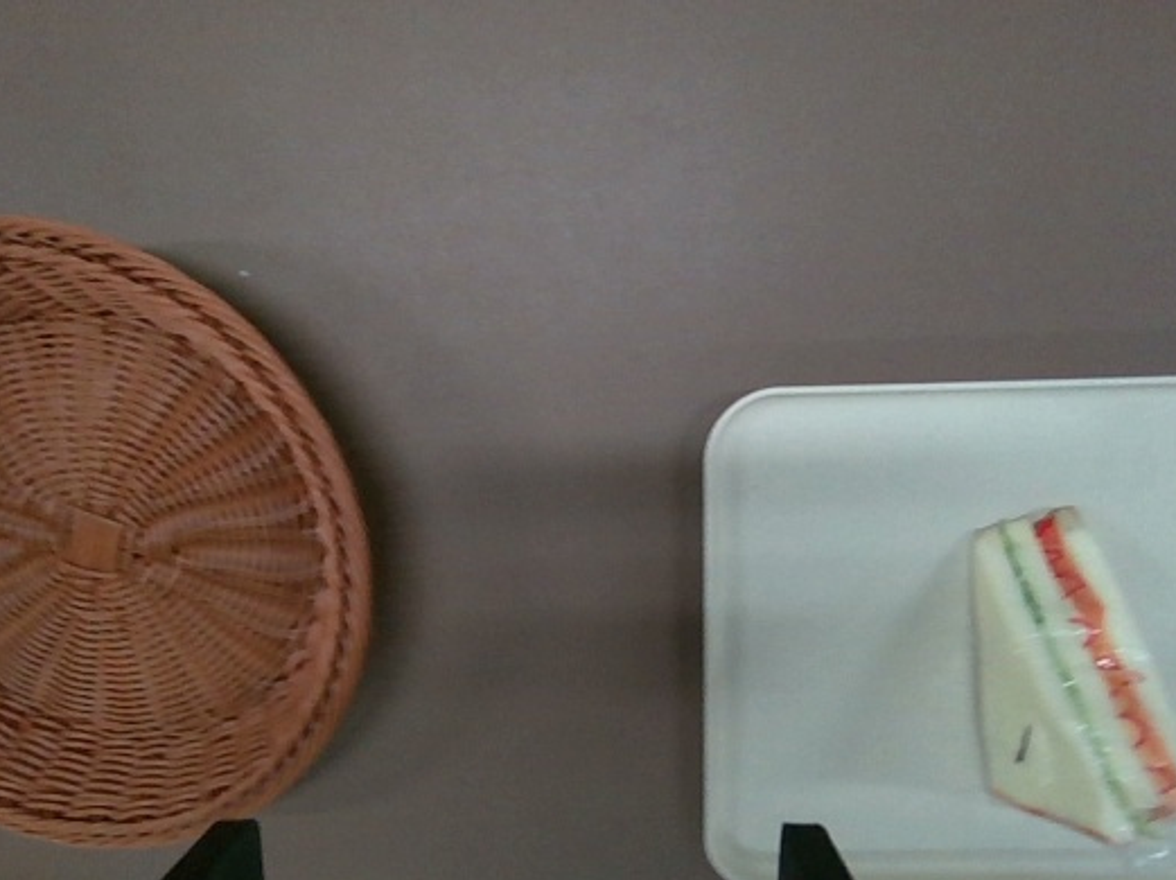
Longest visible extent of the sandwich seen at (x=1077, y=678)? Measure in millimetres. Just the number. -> 148
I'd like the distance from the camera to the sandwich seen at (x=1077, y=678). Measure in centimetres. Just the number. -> 37.1
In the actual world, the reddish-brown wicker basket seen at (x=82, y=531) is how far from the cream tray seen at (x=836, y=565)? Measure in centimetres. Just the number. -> 37.4
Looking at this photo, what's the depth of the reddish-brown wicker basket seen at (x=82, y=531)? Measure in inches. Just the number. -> 17.1
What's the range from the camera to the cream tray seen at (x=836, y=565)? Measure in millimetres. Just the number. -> 427
